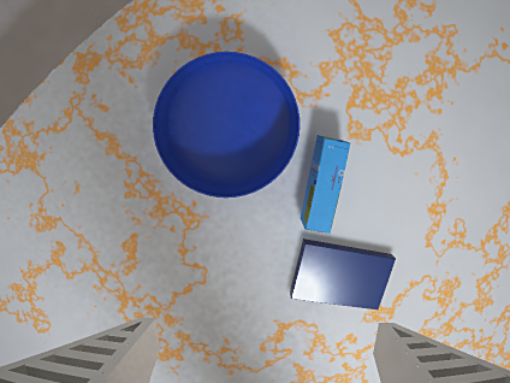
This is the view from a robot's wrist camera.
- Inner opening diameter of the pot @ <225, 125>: 102 millimetres
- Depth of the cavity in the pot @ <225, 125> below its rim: 37 millimetres
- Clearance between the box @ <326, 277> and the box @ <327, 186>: 17 millimetres
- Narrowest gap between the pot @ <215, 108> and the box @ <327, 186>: 21 millimetres
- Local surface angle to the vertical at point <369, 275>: 90°
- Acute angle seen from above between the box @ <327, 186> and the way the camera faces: 13°
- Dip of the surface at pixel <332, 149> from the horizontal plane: 0°
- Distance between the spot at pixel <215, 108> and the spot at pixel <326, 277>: 170 millimetres
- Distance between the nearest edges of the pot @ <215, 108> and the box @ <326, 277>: 67 millimetres
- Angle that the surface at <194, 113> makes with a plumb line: 90°
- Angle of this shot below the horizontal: 78°
